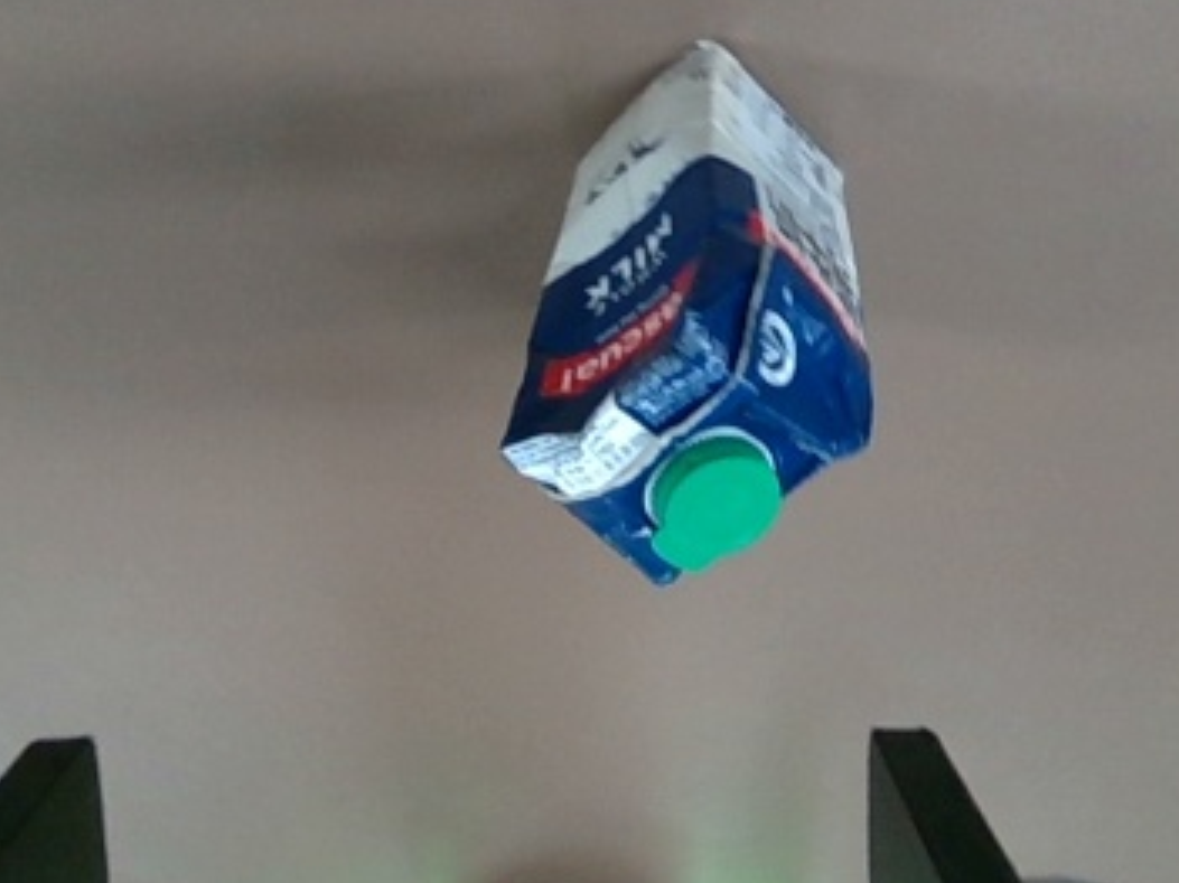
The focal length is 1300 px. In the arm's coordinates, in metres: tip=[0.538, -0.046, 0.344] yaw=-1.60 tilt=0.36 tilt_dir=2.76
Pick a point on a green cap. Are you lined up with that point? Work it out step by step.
Green cap: at (717, 495)
Spot straight below the gripper: (655, 23)
Offset right in the image ≈ 0.029 m
Offset up in the image ≈ -0.064 m
Image right, in the arm's axes = (cos(yaw), sin(yaw)) = (cos(-1.60), sin(-1.60)) = (-0.029, -1.000)
Image up, in the arm's axes = (-sin(yaw), cos(yaw)) = (1.000, -0.029)
Move = offset right · image right + offset up · image up = 0.029 · (-0.029, -1.000) + (-0.064) · (1.000, -0.029) = (-0.065, -0.027) m
Target = tip + move = (0.538, -0.046) + (-0.065, -0.027) = (0.473, -0.073) m
Length of the move = √((-0.065)² + (-0.027)²) = 0.070 m
Lined up (within 0.02 m)? 0.070 ≥ 0.02, so no
